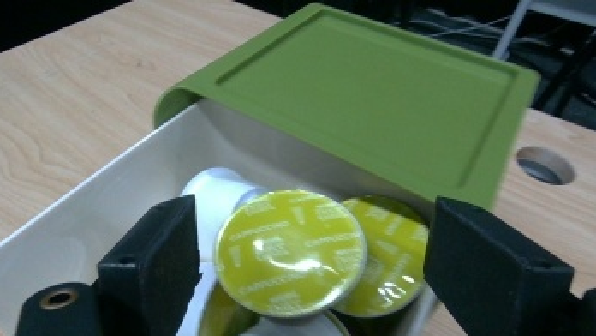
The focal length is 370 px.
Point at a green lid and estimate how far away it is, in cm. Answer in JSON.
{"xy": [408, 105], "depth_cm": 16.9}
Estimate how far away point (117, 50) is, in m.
0.436
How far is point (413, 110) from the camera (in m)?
0.167
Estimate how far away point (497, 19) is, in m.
1.673
